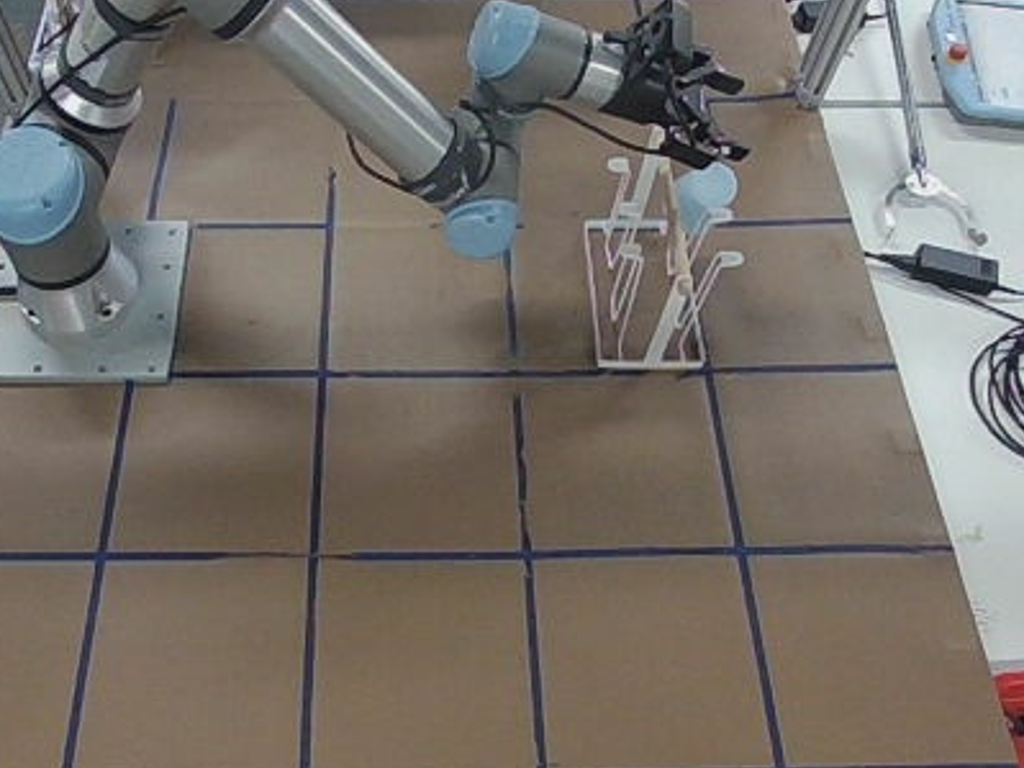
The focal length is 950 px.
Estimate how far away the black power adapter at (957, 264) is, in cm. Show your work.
True span ~ 11.3 cm
Endpoints: (916, 254), (998, 275)
Span in the image = sqrt((998 - 916)**2 + (275 - 254)**2) = 85 px
Depth = focal length * true span / span in the image = 950 * 11.3 / 85 = 126.3 cm
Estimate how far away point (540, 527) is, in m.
1.080
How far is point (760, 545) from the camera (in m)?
1.064
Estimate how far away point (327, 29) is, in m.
0.826
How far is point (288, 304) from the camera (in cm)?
123.6
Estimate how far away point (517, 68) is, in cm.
96.5
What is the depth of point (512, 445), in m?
1.128
